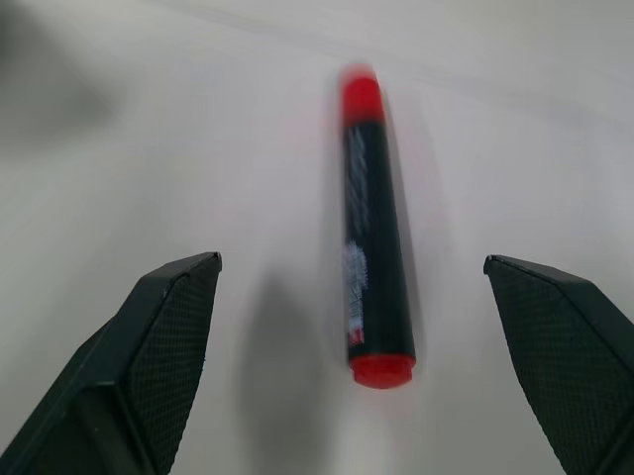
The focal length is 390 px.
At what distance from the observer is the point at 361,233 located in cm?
12.1

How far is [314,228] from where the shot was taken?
134mm

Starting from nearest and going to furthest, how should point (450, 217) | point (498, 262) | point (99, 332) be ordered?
point (99, 332) < point (498, 262) < point (450, 217)

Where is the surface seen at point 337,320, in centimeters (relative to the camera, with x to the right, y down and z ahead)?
(0.8, 2.5, 11.7)

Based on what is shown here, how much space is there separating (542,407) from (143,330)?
77 mm

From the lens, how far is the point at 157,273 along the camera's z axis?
7.7 centimetres

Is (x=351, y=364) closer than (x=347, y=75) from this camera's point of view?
Yes

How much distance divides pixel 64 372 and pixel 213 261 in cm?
4.0

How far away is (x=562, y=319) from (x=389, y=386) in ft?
0.165

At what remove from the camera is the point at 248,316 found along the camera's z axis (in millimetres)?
115

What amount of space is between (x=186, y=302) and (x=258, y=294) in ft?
0.143

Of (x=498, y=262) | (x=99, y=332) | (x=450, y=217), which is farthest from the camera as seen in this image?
(x=450, y=217)

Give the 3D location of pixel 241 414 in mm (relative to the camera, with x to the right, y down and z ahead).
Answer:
(-18, 46, 100)

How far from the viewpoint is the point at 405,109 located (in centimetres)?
16.4

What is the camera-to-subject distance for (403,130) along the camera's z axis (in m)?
0.158

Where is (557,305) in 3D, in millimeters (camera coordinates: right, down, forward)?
(45, 13, 72)

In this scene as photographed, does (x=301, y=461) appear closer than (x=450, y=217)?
Yes

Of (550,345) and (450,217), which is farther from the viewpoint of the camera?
(450,217)

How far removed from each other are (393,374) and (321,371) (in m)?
0.020

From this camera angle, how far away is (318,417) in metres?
0.104

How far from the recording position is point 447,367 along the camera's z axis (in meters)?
0.110

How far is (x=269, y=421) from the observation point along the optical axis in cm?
10.1

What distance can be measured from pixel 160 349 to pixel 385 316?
61 mm
